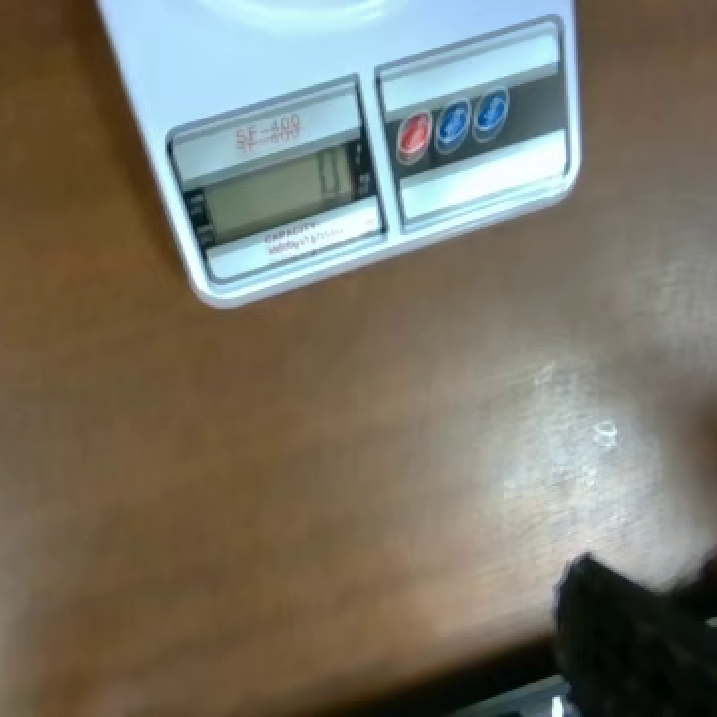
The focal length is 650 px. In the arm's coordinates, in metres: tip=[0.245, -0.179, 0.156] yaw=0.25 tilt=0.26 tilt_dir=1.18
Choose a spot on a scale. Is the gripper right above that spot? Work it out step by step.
Scale: pixel (357, 122)
Where the gripper would land: (214, 340)
Error right in the image ≈ 0.048 m
Error up in the image ≈ 0.081 m
Image right, in the arm's axes = (cos(yaw), sin(yaw)) = (cos(0.25), sin(0.25)) = (0.969, 0.247)
Image up, in the arm's axes = (-sin(yaw), cos(yaw)) = (-0.247, 0.969)
Move = error right × image right + error up × image up = 0.048 × (0.969, 0.247) + 0.081 × (-0.247, 0.969) = (0.027, 0.090) m
Target = tip + move = (0.245, -0.179) + (0.027, 0.090) = (0.272, -0.089) m
Distance to move = √(0.027² + 0.090²) = 0.094 m
Lined up (within 0.02 m)? 0.094 ≥ 0.02, so no
